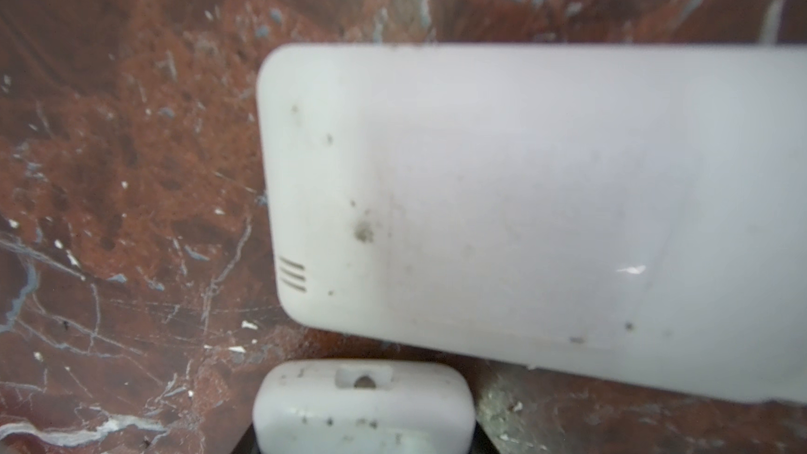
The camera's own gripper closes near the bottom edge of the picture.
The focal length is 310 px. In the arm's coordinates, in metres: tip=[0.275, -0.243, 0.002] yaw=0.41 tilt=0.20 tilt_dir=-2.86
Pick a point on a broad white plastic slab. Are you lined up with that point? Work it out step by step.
Broad white plastic slab: pixel (364, 453)
Spot straight below the gripper: (368, 438)
Error right in the picture ≈ 0.002 m
Error up in the picture ≈ 0.014 m, after correcting for the viewing angle (in raw pixels, the point is below the landing spot)
Picture right, in the arm's axes = (cos(yaw), sin(yaw)) = (cos(0.41), sin(0.41)) = (0.917, 0.399)
Picture up, in the arm's axes = (-sin(yaw), cos(yaw)) = (-0.399, 0.917)
Move = error right · picture right + error up · picture up = 0.002 · (0.917, 0.399) + 0.014 · (-0.399, 0.917) = (-0.004, 0.014) m
Target = tip + move = (0.275, -0.243) + (-0.004, 0.014) = (0.271, -0.229) m
Length of the move = √((-0.004)² + 0.014²) = 0.015 m
Lined up (within 0.02 m)? 0.015 < 0.02, so yes
